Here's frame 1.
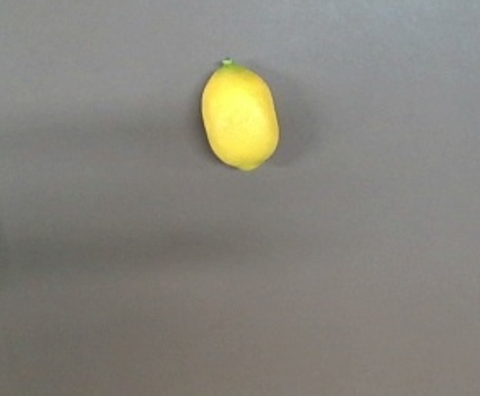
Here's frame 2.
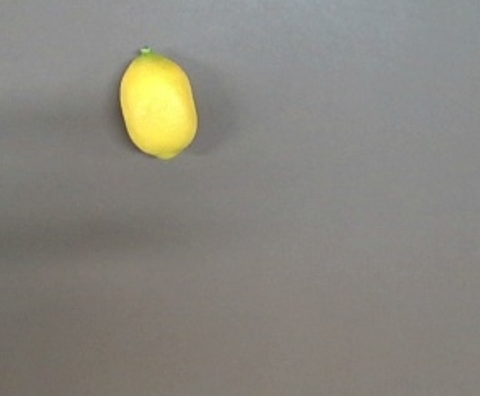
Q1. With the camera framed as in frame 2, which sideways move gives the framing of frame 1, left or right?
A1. left

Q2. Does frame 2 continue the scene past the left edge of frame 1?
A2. no

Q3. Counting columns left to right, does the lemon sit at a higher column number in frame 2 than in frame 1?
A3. no

